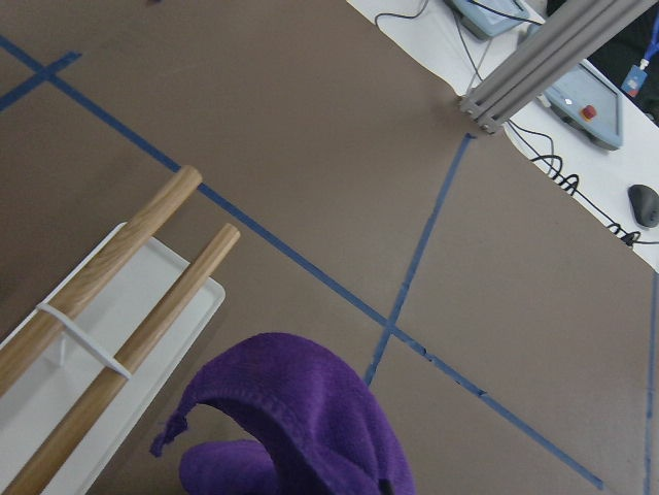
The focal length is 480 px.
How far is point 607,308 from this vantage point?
0.69 meters

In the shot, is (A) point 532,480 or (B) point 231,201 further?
(A) point 532,480

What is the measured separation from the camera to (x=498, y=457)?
0.50 metres

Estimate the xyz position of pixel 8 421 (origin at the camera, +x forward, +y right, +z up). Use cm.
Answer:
(32.2, -21.7, -11.5)

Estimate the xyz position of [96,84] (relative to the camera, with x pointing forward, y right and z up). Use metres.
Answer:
(0.451, -0.220, 0.157)

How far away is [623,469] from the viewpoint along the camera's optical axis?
58.0cm

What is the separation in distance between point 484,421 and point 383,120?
38.1 cm

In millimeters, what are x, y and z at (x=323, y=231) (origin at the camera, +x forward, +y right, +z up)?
(508, -7, 20)

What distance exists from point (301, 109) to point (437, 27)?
21.40 inches

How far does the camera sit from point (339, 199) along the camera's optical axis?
1.756 feet

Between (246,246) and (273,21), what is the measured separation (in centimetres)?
31.5

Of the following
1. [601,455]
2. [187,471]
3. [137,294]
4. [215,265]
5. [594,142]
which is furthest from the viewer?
[594,142]

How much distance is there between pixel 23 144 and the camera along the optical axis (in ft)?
1.31

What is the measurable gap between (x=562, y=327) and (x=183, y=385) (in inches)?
19.25

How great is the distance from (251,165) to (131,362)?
272 millimetres

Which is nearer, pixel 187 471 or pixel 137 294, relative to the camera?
pixel 187 471

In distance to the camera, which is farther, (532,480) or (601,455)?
(601,455)

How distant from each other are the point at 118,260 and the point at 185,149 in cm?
22.8

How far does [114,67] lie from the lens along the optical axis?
46.7 cm

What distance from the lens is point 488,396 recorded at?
1.728 feet

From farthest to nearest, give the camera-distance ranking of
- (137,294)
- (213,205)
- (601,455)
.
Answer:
(601,455), (213,205), (137,294)

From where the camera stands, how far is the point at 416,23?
93.1 centimetres

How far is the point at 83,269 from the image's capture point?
261 mm
